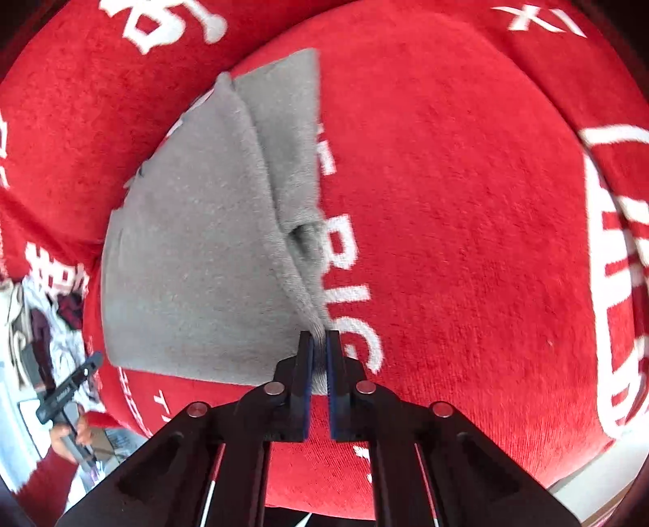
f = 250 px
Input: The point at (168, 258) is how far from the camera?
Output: I'd say 0.199 m.
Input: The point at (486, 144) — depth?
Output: 0.095 m from the camera.
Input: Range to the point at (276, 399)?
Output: The depth is 0.072 m.
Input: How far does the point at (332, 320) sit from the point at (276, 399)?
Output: I get 0.064 m.
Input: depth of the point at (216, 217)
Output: Estimated at 0.167 m.
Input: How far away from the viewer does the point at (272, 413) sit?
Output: About 0.069 m from the camera.
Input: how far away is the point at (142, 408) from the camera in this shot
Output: 0.307 m from the camera.
